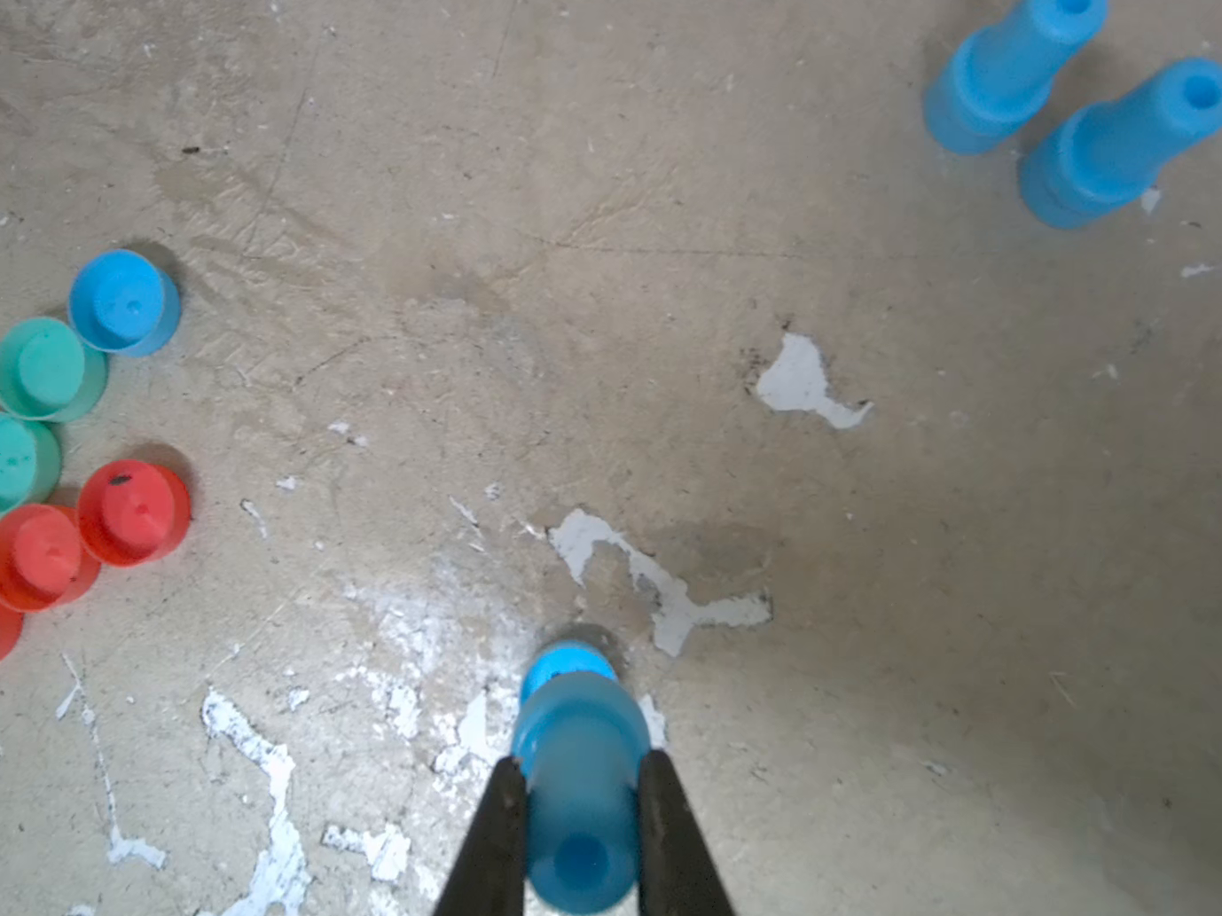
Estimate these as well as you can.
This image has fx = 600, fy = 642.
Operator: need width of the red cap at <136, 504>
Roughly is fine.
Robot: About 0.03 m.
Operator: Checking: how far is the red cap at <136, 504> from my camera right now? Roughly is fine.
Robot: About 0.16 m.
